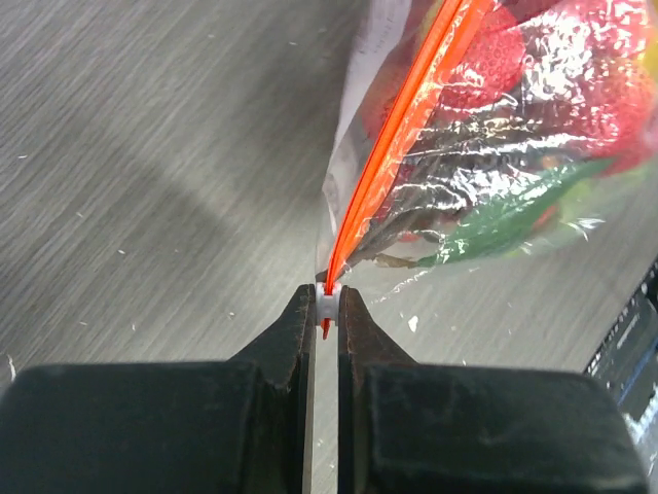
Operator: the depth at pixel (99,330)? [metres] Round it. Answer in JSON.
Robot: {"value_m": 0.22}
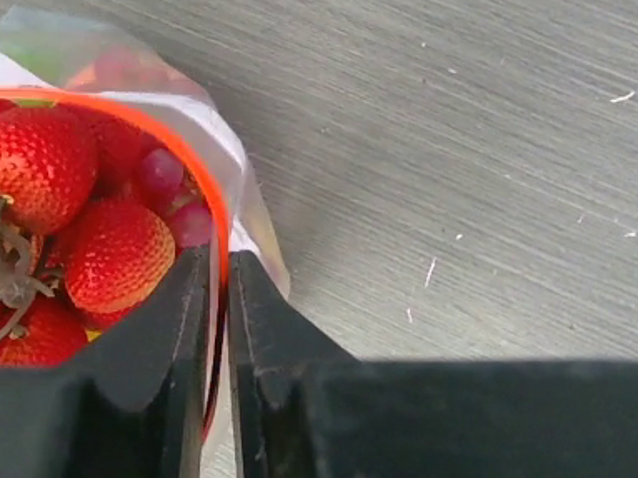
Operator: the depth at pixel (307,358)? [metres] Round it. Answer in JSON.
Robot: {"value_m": 0.09}
